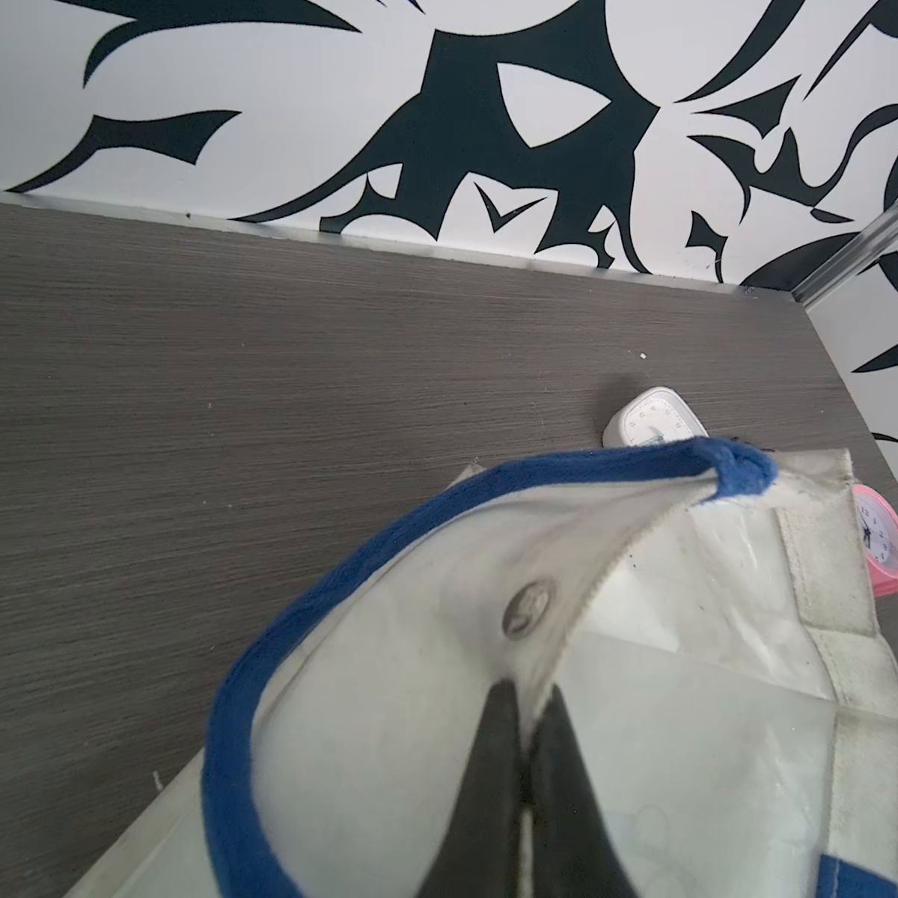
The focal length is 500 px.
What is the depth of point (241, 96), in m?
0.381
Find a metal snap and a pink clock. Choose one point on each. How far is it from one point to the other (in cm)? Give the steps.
Metal snap: pixel (529, 603), depth ≈ 10.6 cm
Pink clock: pixel (884, 534), depth ≈ 58.1 cm
Offset in the image plane ≈ 43.1 cm
Depth offset = 58.1 − 10.6 = 47.5 cm
Total distance = √(offset in the image plane² + depth offset²) = √(43.1² + 47.5²) = 64.1 cm
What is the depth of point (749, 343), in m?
0.711
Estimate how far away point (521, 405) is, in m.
0.484
